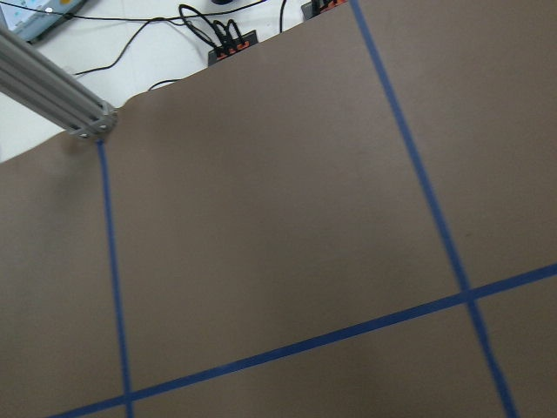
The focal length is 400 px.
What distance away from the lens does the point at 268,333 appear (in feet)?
1.375

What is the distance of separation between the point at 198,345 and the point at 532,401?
32.4cm

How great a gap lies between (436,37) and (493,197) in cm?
20.5

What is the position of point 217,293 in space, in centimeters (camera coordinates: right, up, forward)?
(-6.8, -9.4, 44.0)

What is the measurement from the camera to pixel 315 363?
403 mm

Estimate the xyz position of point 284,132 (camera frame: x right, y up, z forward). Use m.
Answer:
(0.006, 0.089, 0.480)

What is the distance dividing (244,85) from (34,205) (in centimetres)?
30.8

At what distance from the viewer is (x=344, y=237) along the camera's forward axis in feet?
1.421

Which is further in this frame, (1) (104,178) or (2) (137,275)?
(1) (104,178)

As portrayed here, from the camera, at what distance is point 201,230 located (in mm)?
464

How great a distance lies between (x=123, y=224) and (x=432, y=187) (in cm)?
35.8

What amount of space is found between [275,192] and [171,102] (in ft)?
0.624

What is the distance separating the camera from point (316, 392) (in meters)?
0.396

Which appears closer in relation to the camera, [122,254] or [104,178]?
[122,254]

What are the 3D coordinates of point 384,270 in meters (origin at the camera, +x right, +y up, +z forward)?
(0.109, -0.065, 0.416)

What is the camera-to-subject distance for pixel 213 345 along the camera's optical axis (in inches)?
16.74

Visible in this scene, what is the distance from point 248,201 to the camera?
463 millimetres

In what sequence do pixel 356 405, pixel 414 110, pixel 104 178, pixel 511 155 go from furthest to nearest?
pixel 104 178 > pixel 414 110 > pixel 511 155 > pixel 356 405

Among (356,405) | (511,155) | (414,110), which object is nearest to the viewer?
(356,405)

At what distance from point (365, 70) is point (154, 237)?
1.055ft

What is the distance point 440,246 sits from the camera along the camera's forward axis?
413 mm

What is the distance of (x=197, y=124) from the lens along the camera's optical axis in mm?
503

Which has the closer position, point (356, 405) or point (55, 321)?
point (356, 405)
